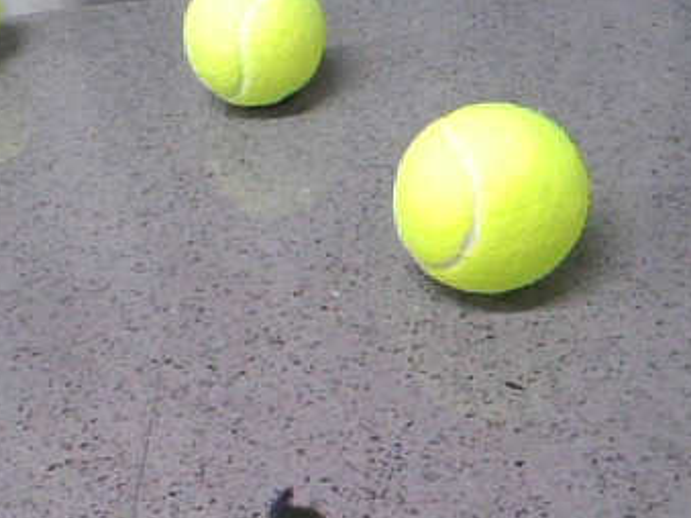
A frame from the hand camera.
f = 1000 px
Prompt: How wide does the hand have to open to take the ball seen at (494, 184)? Measure in cm. Tell me briefly.
Response: Approximately 6.6 cm.

Prompt: i need the depth for the ball seen at (494, 184)
Measure in cm. Tell me briefly.
Response: Somewhere near 33.1 cm.

